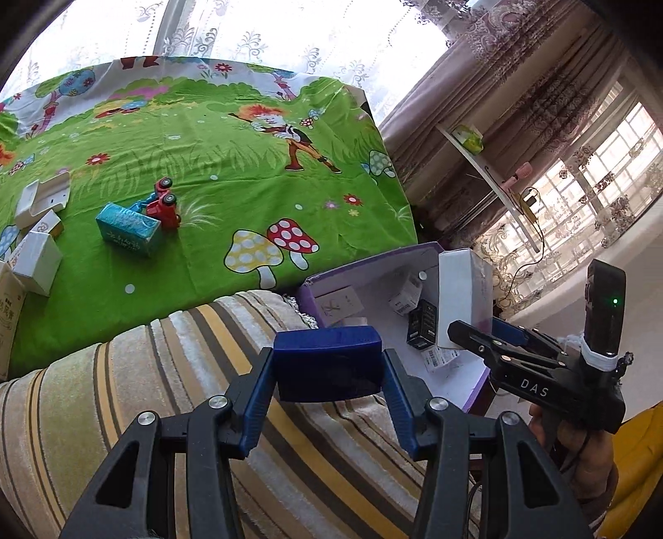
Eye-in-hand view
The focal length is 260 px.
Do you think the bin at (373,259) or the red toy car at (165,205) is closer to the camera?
The red toy car
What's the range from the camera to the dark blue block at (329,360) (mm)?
109 mm
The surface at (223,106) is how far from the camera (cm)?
39.4 cm
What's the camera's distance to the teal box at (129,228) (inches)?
6.8 in
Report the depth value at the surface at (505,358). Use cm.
13.4 cm
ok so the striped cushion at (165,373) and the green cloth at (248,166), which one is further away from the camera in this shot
The green cloth
